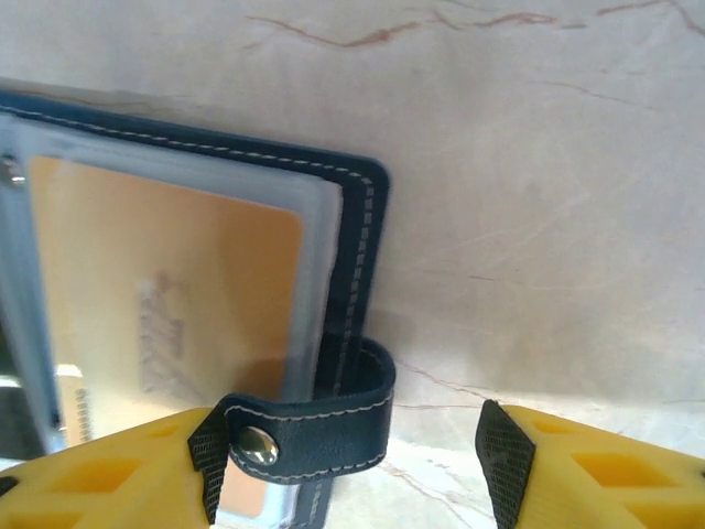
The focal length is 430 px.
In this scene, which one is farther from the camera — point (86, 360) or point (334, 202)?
point (86, 360)

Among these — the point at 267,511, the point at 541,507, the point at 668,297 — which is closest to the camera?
the point at 541,507

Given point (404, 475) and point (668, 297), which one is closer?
point (668, 297)

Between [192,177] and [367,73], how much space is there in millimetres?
37

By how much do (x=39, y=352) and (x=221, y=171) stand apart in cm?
6.7

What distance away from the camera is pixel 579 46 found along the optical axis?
7.2 cm

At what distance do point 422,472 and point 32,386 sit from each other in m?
0.103

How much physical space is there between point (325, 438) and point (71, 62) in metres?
0.090

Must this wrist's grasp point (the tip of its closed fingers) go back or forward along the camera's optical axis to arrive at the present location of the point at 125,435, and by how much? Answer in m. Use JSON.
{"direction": "back", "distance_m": 0.017}

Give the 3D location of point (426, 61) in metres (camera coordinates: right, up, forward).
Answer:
(0.014, 0.036, 0.076)

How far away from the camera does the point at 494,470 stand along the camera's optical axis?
8.6cm

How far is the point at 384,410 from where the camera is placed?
0.090 m

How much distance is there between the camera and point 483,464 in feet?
0.300

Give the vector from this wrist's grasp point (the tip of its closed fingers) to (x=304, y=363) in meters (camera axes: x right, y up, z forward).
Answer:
(-0.011, 0.014, -0.001)

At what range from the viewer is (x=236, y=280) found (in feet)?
0.281

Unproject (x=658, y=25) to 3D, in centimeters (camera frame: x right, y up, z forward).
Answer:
(5.1, 3.9, 7.0)

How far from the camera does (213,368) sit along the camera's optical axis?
0.312 ft

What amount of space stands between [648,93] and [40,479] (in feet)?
0.378

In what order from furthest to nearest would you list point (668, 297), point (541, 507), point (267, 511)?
point (267, 511) → point (668, 297) → point (541, 507)

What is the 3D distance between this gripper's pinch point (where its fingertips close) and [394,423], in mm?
22

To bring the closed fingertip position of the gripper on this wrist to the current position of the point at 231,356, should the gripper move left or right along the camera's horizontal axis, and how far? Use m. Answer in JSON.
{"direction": "left", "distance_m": 0.026}

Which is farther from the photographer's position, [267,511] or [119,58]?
[267,511]

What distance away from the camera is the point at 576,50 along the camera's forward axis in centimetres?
7.3

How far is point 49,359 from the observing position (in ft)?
0.335

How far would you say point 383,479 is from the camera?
4.71 inches

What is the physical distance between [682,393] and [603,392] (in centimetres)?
1.7

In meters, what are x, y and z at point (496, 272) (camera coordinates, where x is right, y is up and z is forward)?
(0.031, -0.001, 0.091)
